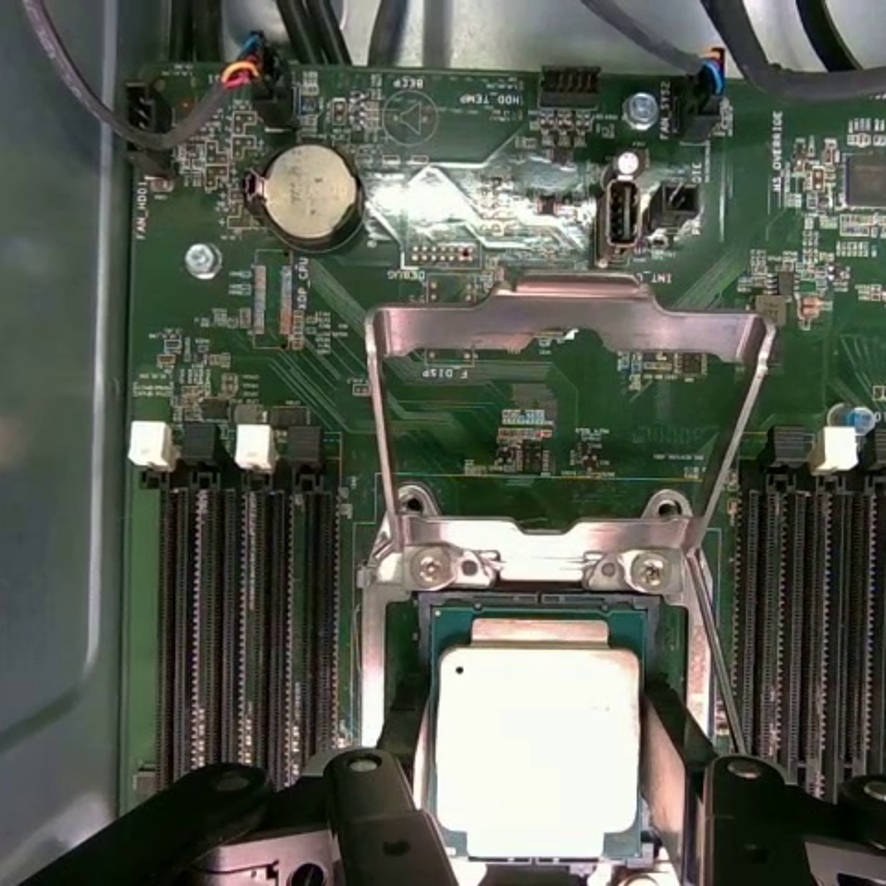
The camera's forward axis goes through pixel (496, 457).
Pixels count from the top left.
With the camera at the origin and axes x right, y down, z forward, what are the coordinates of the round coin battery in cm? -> [-3.9, -5.6, 15.6]
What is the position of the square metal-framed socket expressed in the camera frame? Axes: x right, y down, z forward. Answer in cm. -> [0.7, 2.1, 15.7]
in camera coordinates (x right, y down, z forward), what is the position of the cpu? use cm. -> [0.8, 6.3, 15.4]
